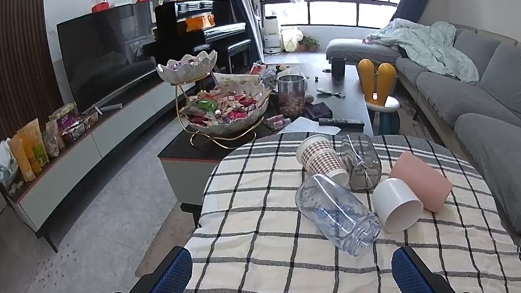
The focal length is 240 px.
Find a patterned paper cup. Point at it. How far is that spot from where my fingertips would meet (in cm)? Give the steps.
Where the fingertips would meet: pixel (291, 242), depth ≈ 13.1 cm
Patterned paper cup: pixel (321, 159), depth ≈ 40.6 cm
Forward = object depth - fingertip depth = 40.6 - 13.1 = 27.5 cm
Right of the fingertips ≈ 5.0 cm
Down from the fingertips ≈ -6.9 cm
Straight-line distance = √(forward² + right² + down²) = √(27.5² + 5.0² + (-6.9)²) = 28.8 cm
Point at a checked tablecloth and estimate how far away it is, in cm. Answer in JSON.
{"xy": [287, 290], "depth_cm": 28.4}
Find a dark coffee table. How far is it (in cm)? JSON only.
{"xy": [334, 97], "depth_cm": 102.1}
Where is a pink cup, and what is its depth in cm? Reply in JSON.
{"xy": [421, 181], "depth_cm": 35.5}
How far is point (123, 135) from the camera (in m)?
1.370
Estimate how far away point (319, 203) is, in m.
0.322
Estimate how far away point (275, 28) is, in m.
4.020
